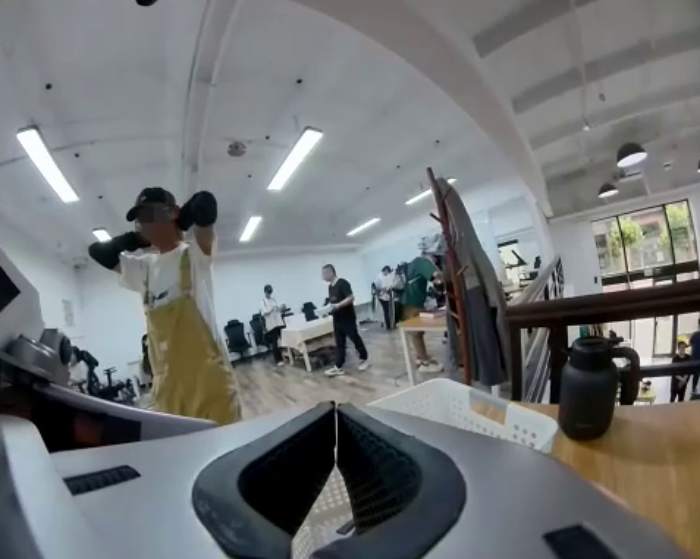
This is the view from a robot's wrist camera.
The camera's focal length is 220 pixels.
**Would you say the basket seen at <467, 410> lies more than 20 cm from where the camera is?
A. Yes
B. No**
A

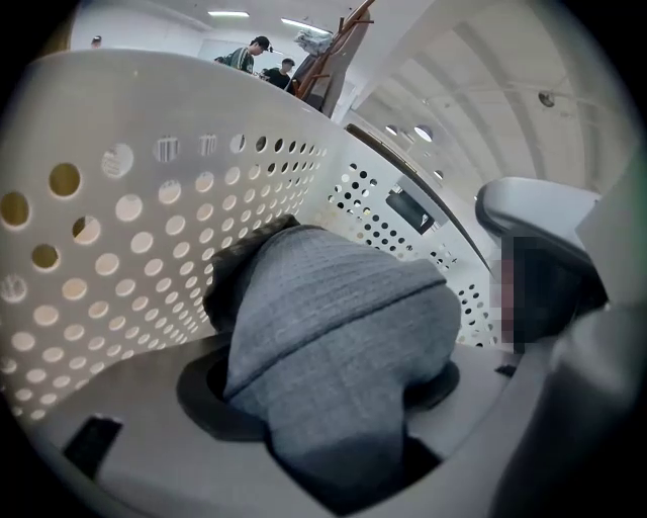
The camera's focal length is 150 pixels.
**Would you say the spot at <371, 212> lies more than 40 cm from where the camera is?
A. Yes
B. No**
B

